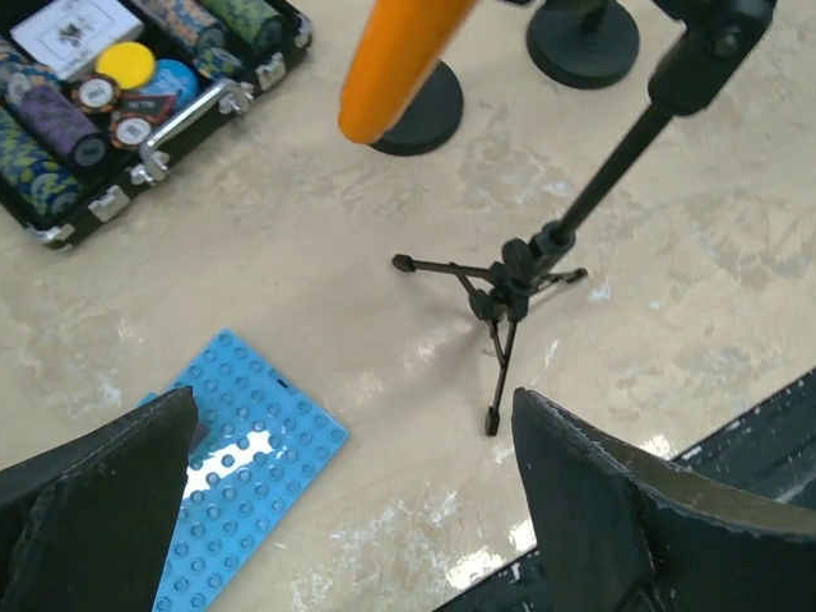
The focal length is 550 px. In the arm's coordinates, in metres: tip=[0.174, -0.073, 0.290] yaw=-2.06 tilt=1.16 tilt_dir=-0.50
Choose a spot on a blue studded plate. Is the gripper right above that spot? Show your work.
Blue studded plate: pixel (273, 440)
Where the gripper would land: (355, 459)
Gap right in the image: about -0.061 m
Gap up in the image: about 0.013 m
Image right, in the arm's axes = (cos(yaw), sin(yaw)) = (cos(-2.06), sin(-2.06)) = (-0.470, -0.883)
Image up, in the arm's axes = (-sin(yaw), cos(yaw)) = (0.883, -0.470)
Move = gap right * image right + gap up * image up = -0.061 * (-0.470, -0.883) + 0.013 * (0.883, -0.470) = (0.040, 0.048) m
Target = tip + move = (0.174, -0.073) + (0.040, 0.048) = (0.214, -0.025) m
Distance to move = sqrt(0.040^2 + 0.048^2) = 0.062 m
Lined up (within 0.02 m)? 0.062 >= 0.02, so no
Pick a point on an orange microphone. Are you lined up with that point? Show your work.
Orange microphone: pixel (412, 26)
Where the gripper would land: (355, 459)
Gap right in the image: about 0.019 m
Gap up in the image: about 0.141 m
Image right, in the arm's axes = (cos(yaw), sin(yaw)) = (cos(-2.06), sin(-2.06)) = (-0.470, -0.883)
Image up, in the arm's axes = (-sin(yaw), cos(yaw)) = (0.883, -0.470)
Move = gap right * image right + gap up * image up = 0.019 * (-0.470, -0.883) + 0.141 * (0.883, -0.470) = (0.116, -0.083) m
Target = tip + move = (0.174, -0.073) + (0.116, -0.083) = (0.290, -0.156) m
Distance to move = sqrt(0.116^2 + (-0.083)^2) = 0.143 m
Lined up (within 0.02 m)? 0.143 >= 0.02, so no
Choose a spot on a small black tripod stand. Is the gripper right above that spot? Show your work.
Small black tripod stand: pixel (529, 258)
Where the gripper would land: (355, 459)
Gap right in the image: about 0.092 m
Gap up in the image: about 0.095 m
Image right, in the arm's axes = (cos(yaw), sin(yaw)) = (cos(-2.06), sin(-2.06)) = (-0.470, -0.883)
Image up, in the arm's axes = (-sin(yaw), cos(yaw)) = (0.883, -0.470)
Move = gap right * image right + gap up * image up = 0.092 * (-0.470, -0.883) + 0.095 * (0.883, -0.470) = (0.041, -0.126) m
Target = tip + move = (0.174, -0.073) + (0.041, -0.126) = (0.215, -0.199) m
Distance to move = sqrt(0.041^2 + (-0.126)^2) = 0.133 m
Lined up (within 0.02 m)? 0.133 >= 0.02, so no
